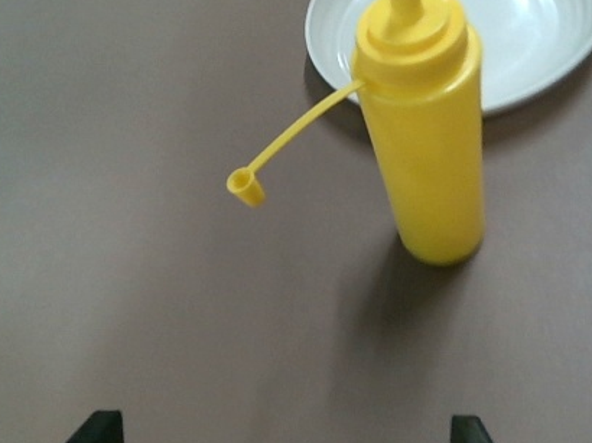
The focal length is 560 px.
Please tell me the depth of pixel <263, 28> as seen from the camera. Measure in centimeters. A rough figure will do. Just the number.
44

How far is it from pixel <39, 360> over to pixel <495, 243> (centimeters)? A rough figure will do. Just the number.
28

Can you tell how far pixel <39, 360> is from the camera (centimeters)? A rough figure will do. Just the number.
35

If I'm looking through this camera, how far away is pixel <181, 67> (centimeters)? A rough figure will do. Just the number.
45

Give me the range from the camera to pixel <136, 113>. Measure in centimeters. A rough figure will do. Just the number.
44

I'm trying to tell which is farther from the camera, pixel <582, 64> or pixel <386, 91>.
pixel <582, 64>

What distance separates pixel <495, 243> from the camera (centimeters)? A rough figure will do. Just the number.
30

